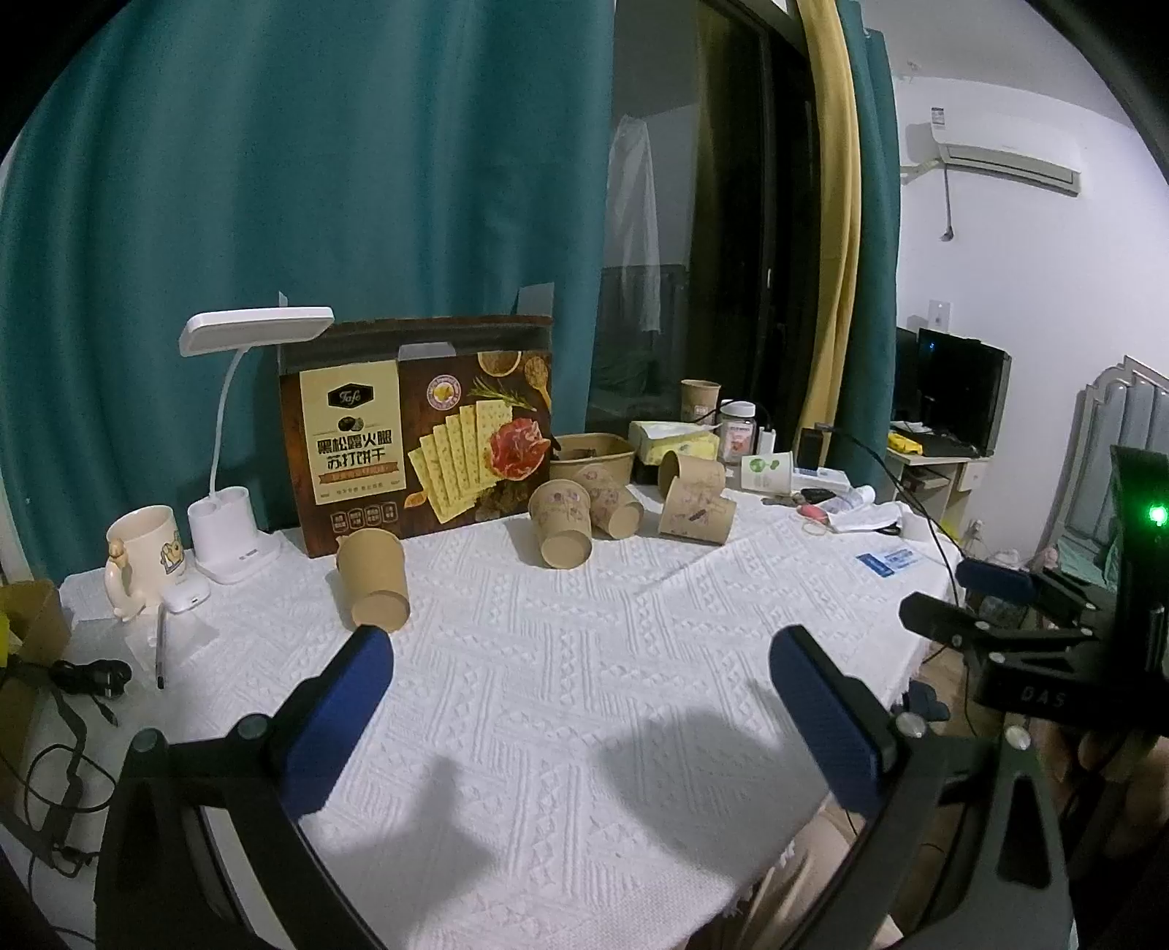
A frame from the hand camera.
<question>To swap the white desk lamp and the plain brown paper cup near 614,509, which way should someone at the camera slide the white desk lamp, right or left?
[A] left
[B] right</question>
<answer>[B] right</answer>
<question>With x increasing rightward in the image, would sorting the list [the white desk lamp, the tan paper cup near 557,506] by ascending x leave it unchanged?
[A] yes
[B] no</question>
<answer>[A] yes</answer>
